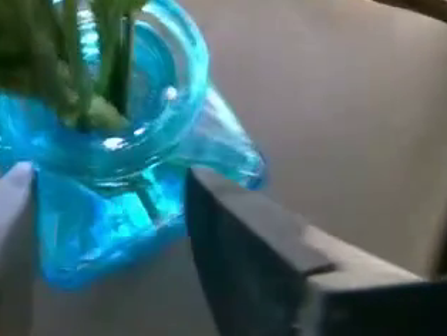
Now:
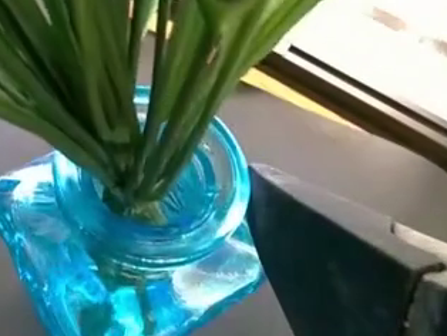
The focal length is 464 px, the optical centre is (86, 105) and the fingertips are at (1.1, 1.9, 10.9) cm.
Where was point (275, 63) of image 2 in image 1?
out of view
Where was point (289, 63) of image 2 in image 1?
out of view
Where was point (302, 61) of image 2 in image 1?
out of view
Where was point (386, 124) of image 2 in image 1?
out of view
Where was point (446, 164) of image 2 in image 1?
out of view
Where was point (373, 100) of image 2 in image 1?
out of view
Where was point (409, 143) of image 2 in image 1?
[441, 14]
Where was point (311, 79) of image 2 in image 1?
out of view
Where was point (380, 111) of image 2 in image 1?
out of view
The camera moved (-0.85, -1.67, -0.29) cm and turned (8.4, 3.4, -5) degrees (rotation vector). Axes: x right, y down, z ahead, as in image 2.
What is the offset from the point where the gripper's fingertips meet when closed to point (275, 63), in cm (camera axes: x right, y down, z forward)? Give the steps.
Same point in image 1: out of view, so can't triangulate
Depth ≈ 29.0 cm
Right of the camera = (x - centre x) * depth / focal length = (275 - 86) * 29.0 / 464 = 11.8 cm
Down from the camera = (y - centre y) * depth / focal length = (63 - 105) * 29.0 / 464 = -2.6 cm
From the fingertips = (right, down, depth) - fingertips = (11.8, -2.6, 29.0) - (1.1, 1.9, 10.9) = (10.7, -4.5, 18.1) cm
Is that point where the fingertips would close? no
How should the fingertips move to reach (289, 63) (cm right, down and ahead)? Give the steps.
Same point in image 1: out of view, so can't triangulate
Depth ≈ 28.6 cm
Right of the camera = (x - centre x) * depth / focal length = (289 - 86) * 28.6 / 464 = 12.5 cm
Down from the camera = (y - centre y) * depth / focal length = (63 - 105) * 28.6 / 464 = -2.6 cm
From the fingertips = (right, down, depth) - fingertips = (12.5, -2.6, 28.6) - (1.1, 1.9, 10.9) = (11.4, -4.5, 17.7) cm
Is that point where the fingertips would close? no
